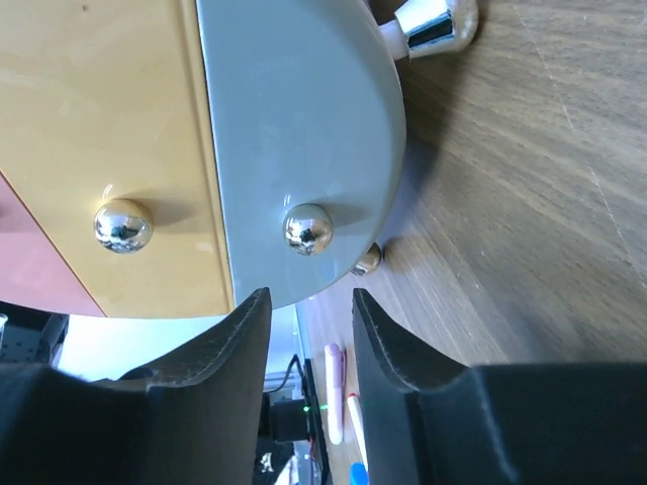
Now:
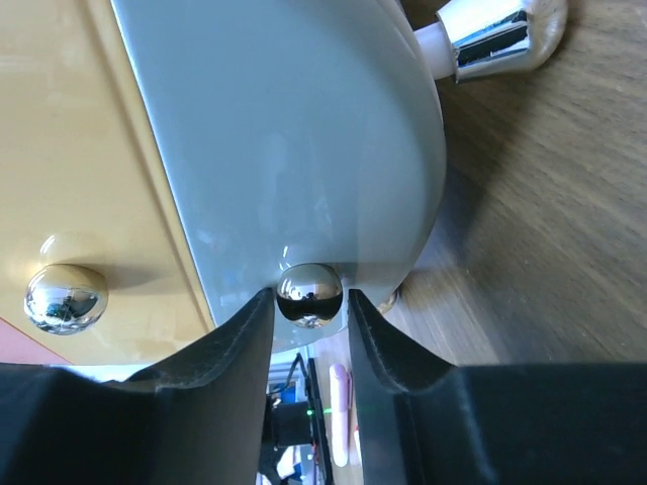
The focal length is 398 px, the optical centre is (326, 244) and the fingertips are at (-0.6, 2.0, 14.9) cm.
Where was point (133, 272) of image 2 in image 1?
[174, 207]
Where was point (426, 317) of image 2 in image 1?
[409, 278]
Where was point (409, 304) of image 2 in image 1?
[393, 266]
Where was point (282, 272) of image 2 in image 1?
[287, 215]
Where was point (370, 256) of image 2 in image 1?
[353, 200]
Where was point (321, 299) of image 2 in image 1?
[316, 234]
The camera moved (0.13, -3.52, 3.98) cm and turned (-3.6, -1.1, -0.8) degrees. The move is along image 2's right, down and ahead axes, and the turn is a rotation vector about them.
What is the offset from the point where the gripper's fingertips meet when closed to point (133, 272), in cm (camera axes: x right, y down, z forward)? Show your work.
Same point in image 1: (174, 207)
Lens distortion: small
With the camera's turn undone = (174, 207) rotated by (3.6, 1.1, 0.8) degrees = (182, 180)
Disparity in y = 180 - 272 = -92 px
Pixels from centre = 180 - 244 = -64 px
Depth = (focal length * move down - pixels from centre * move ahead) / disparity = (398 * (-3.52) - (-64) * 3.98) / (-92) = (-1400.96 - (-254.72)) / (-92) = -1146.24 / (-92) = 12.5 cm
Right of the camera = (x - centre x) * depth / focal length = (133 - 326) * 12.5 / 398 = -6.1 cm
Down from the camera = (y - centre y) * depth / focal length = (272 - 244) * 12.5 / 398 = 0.9 cm
Offset = (right, down, depth) - fingertips = (-6.1, 0.9, 12.5) - (-0.6, 2.0, 14.9) = (-5.5, -1.1, -2.4) cm
Would the fingertips close on that exact spot? no
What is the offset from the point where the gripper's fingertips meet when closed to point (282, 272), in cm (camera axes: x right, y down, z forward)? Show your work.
Same point in image 1: (287, 215)
Lens distortion: small
With the camera's turn undone = (287, 215) rotated by (3.6, 1.1, 0.8) degrees = (295, 189)
Disparity in y = 189 - 272 = -83 px
Pixels from centre = 189 - 244 = -55 px
Depth = (focal length * move down - pixels from centre * move ahead) / disparity = (398 * (-3.52) - (-55) * 3.98) / (-83) = (-1400.96 - (-218.9)) / (-83) = -1182.06 / (-83) = 14.2 cm
Right of the camera = (x - centre x) * depth / focal length = (282 - 326) * 14.2 / 398 = -1.6 cm
Down from the camera = (y - centre y) * depth / focal length = (272 - 244) * 14.2 / 398 = 1.0 cm
Offset = (right, down, depth) - fingertips = (-1.6, 1.0, 14.2) - (-0.6, 2.0, 14.9) = (-1.0, -1.0, -0.7) cm
Would the fingertips close on that exact spot? maybe
